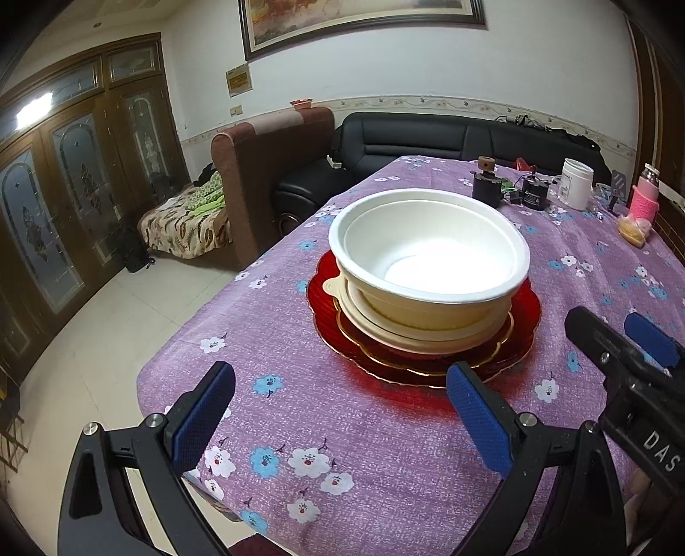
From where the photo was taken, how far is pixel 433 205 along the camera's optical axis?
22.9 centimetres

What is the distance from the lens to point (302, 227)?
1.321ft

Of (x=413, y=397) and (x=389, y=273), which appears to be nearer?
(x=413, y=397)

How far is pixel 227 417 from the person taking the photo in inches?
6.77

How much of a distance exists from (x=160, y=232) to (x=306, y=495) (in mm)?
2337

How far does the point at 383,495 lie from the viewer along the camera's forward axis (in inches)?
4.82

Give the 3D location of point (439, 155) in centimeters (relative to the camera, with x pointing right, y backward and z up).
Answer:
(57.8, -133.5, 77.7)

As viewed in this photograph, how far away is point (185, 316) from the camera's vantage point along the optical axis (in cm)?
144.3

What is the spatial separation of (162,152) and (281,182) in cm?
220.2

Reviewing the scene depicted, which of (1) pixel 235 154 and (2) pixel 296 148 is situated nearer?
(1) pixel 235 154

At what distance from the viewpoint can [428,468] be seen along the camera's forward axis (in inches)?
5.28

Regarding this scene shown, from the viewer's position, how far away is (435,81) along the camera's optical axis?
1.258m

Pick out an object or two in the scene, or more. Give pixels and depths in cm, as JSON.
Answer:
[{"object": "black sofa", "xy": [428, 137], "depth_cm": 132.2}, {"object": "white bowl", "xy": [428, 244], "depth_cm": 23.6}]

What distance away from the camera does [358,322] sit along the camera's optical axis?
0.181 m

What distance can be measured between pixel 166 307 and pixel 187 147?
7.302ft

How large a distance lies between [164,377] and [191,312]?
1.480 metres

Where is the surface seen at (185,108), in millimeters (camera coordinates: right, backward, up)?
(-1833, -2141, 2106)

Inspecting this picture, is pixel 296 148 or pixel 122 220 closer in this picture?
pixel 296 148
